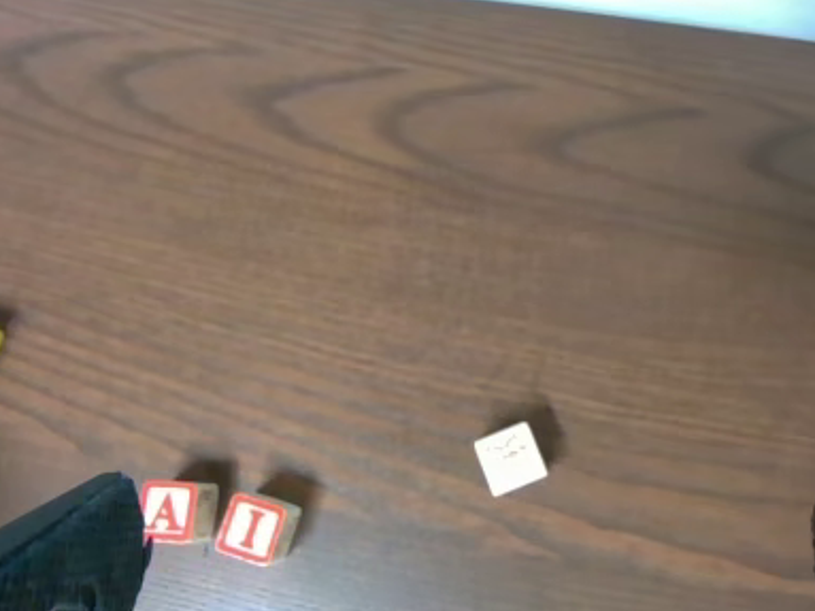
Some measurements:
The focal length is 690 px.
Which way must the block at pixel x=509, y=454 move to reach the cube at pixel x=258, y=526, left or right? left
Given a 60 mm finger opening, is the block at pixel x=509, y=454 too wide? no
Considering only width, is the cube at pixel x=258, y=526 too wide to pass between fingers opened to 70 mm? no
